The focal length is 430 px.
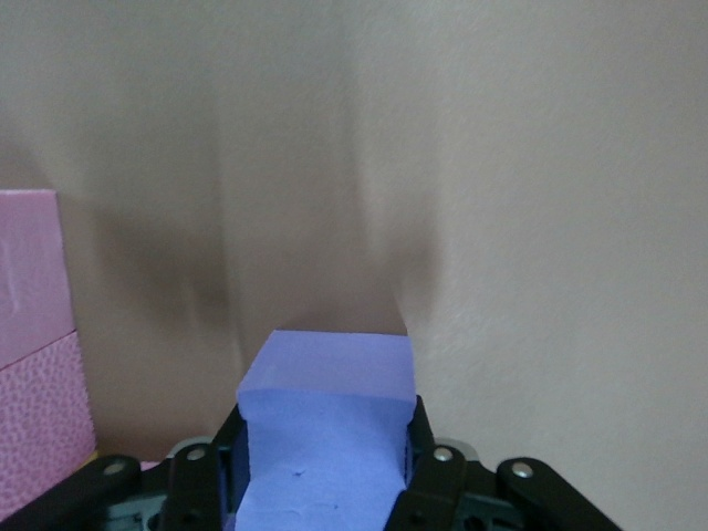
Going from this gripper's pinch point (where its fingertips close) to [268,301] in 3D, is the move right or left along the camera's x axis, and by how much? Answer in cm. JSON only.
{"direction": "left", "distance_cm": 2.8}

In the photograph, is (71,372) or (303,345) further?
(71,372)

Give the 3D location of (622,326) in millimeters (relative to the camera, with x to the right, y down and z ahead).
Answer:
(116, 25, 187)

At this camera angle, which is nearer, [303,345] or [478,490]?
[478,490]

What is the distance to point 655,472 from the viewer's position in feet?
0.665

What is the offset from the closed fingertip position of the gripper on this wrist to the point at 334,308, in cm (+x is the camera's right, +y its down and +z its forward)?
(0.0, -4.6, 2.2)

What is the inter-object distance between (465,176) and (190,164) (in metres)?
0.112

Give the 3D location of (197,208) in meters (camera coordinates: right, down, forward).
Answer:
(-0.066, -0.026, 0.178)

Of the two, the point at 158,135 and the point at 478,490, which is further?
the point at 158,135

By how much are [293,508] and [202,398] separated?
78mm

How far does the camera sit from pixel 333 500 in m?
0.139

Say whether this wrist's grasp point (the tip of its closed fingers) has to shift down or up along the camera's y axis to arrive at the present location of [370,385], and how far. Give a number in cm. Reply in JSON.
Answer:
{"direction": "up", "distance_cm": 2.5}

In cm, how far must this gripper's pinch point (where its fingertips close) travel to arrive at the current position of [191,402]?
7.4

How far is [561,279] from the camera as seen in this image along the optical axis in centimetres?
18.3

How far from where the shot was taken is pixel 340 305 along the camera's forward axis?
186mm

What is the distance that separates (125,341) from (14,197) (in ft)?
0.235

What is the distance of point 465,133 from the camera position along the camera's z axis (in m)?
0.170

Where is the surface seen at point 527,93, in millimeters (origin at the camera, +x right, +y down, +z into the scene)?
(66, -69, 167)

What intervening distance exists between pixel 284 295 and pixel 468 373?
0.089 m

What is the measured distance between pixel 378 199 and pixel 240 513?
0.125 metres

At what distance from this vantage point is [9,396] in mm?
155

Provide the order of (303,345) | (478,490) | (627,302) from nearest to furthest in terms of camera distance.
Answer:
(478,490), (303,345), (627,302)

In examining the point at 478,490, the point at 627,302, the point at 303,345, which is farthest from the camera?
the point at 627,302

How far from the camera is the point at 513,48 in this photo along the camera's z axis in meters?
0.163

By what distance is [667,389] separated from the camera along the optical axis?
193 millimetres

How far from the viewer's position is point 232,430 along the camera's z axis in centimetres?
13.1

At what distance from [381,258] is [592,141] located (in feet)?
0.317
